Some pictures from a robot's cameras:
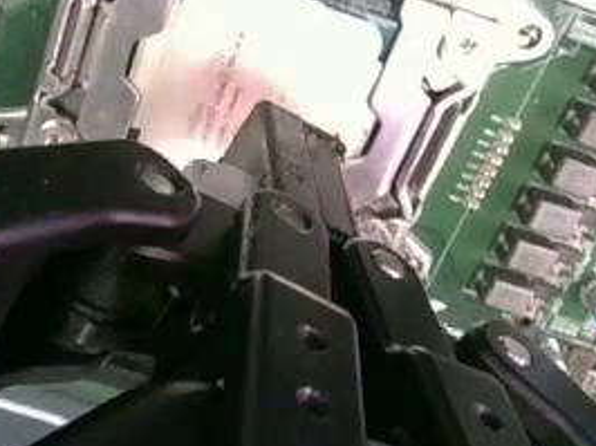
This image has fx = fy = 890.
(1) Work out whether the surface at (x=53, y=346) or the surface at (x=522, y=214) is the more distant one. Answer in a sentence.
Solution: Looking at the surface at (x=53, y=346) and the surface at (x=522, y=214), the one further back is the surface at (x=522, y=214).
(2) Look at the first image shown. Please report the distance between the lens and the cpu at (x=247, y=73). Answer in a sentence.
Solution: The cpu at (x=247, y=73) appears at a camera distance of 173 millimeters.
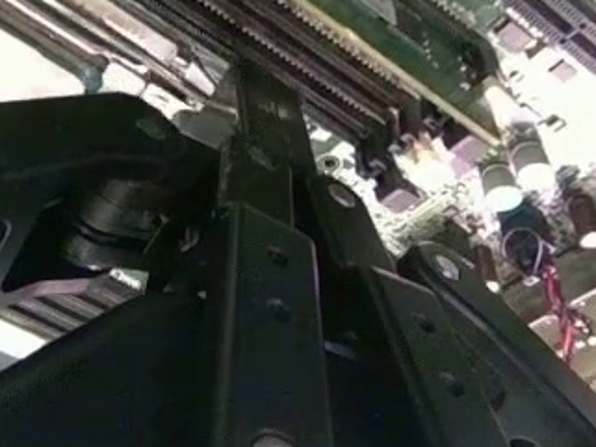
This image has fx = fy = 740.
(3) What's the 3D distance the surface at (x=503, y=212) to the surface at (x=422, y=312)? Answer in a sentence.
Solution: The surface at (x=503, y=212) and the surface at (x=422, y=312) are 104 millimeters apart.
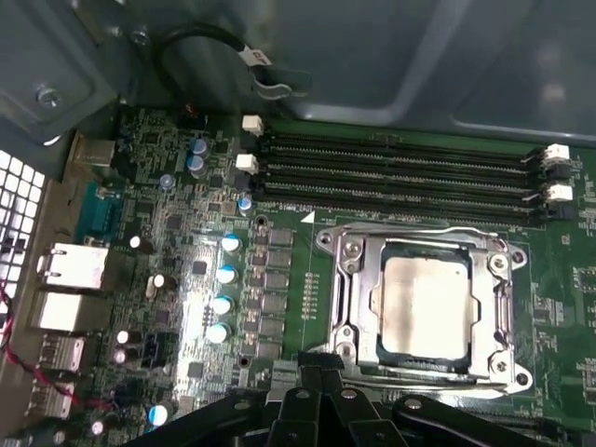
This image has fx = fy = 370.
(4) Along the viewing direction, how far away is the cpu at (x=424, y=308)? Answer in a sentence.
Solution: The z-distance from the camera to the cpu at (x=424, y=308) is 169 millimeters.
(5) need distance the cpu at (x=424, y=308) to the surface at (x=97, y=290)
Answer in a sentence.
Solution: The surface at (x=97, y=290) lies at a distance from the cpu at (x=424, y=308) of about 143 millimeters.
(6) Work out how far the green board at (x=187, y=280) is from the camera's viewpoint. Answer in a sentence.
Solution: The z-distance from the camera to the green board at (x=187, y=280) is 179 millimeters.
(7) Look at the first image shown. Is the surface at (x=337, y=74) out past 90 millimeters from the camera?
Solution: yes
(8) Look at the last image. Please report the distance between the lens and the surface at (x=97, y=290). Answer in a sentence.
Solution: The distance between the camera and the surface at (x=97, y=290) comes out to 154 millimeters.
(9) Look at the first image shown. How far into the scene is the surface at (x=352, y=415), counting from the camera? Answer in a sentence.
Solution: The distance between the camera and the surface at (x=352, y=415) comes out to 87 millimeters.
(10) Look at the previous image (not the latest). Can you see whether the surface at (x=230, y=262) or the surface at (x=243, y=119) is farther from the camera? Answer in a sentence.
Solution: Between the surface at (x=230, y=262) and the surface at (x=243, y=119), the one lying at greater depth is the surface at (x=243, y=119).
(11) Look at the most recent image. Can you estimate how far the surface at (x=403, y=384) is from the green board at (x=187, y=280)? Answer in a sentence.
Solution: The 3D distance between the green board at (x=187, y=280) and the surface at (x=403, y=384) comes to 111 millimeters.
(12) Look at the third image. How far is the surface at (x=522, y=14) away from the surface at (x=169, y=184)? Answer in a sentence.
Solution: A string stretched from the surface at (x=522, y=14) to the surface at (x=169, y=184) would measure 163 millimeters.
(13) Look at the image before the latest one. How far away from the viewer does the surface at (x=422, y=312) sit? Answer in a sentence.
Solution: The camera is separated from the surface at (x=422, y=312) by 101 millimeters.
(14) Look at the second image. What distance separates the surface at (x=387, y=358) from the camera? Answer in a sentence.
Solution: Seen from the camera, the surface at (x=387, y=358) lies at a depth of 92 millimeters.
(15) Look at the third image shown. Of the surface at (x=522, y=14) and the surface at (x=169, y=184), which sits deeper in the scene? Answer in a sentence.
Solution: Ranking the surface at (x=522, y=14) and the surface at (x=169, y=184) by depth, the farther comes out as the surface at (x=169, y=184).
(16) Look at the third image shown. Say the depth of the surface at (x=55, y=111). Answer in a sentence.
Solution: In camera coordinates, the surface at (x=55, y=111) has a depth of 130 millimeters.
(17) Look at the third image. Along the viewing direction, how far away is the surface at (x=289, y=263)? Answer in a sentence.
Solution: From where the picture was taken, the surface at (x=289, y=263) is about 180 millimeters away.
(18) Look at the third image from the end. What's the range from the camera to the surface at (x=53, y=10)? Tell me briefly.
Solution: The scene depth at the surface at (x=53, y=10) is 173 millimeters.
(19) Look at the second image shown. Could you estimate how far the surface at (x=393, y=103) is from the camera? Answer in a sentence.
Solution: The photo places the surface at (x=393, y=103) at a depth of 167 millimeters.
